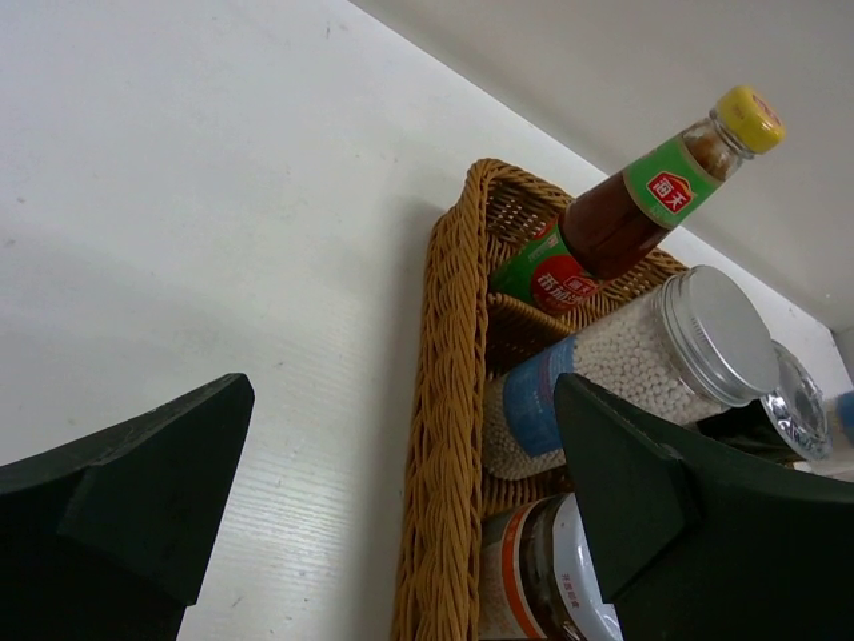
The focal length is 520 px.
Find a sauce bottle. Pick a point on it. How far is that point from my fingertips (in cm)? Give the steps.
Where the fingertips would meet: pixel (400, 386), depth ≈ 14.9 cm
Sauce bottle: pixel (615, 223), depth ≈ 27.6 cm
Ahead = object depth - fingertip depth = 27.6 - 14.9 = 12.7 cm
Right of the fingertips ≈ 11.0 cm
Down from the fingertips ≈ -7.2 cm
Straight-line distance = sqrt(ahead^2 + right^2 + down^2) = sqrt(12.7^2 + 11.0^2 + (-7.2)^2) = 18.3 cm
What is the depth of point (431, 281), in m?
0.336
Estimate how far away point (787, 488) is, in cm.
6.6
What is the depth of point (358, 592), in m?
0.237
